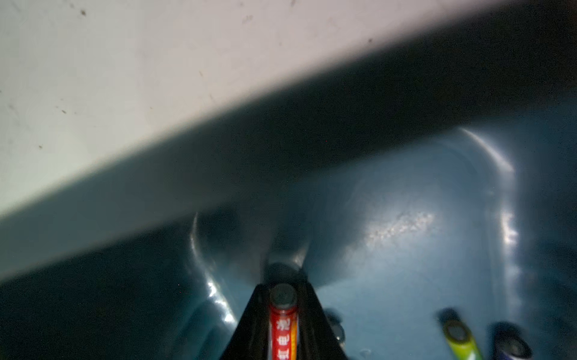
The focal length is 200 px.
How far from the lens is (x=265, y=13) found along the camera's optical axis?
63 millimetres

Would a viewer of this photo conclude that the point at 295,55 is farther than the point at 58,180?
No

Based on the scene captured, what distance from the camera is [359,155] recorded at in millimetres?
73

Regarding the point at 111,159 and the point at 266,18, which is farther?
the point at 111,159

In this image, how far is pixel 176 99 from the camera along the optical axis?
0.076 meters

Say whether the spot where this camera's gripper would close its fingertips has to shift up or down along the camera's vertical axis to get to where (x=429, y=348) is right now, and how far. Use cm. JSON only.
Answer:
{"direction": "down", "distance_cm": 2.8}

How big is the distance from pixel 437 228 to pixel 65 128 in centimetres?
15.9

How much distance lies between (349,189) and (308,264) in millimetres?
39

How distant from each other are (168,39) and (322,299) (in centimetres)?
11.9

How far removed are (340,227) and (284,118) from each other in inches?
1.85

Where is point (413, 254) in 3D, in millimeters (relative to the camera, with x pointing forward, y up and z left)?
(82, -29, -52)

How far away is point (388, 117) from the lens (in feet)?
0.220

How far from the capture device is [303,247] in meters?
0.089

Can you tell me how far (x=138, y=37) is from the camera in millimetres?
71

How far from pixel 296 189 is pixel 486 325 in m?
0.101

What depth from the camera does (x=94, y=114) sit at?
0.084 metres

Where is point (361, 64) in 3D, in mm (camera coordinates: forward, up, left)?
(63, 33, -24)

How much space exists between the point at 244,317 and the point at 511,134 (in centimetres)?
10.4

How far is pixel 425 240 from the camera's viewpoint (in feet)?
0.260

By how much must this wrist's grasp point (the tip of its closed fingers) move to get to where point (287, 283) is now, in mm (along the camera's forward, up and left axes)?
(2, 3, 0)

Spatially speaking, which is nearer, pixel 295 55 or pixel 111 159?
pixel 295 55

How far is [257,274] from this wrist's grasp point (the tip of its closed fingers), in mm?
16

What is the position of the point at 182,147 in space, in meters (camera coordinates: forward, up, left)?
(0.082, 0.012, 0.042)

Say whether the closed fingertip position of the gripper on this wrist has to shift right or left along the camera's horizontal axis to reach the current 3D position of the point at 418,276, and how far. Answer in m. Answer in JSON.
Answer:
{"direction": "right", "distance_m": 0.056}

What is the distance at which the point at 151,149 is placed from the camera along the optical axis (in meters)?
0.085
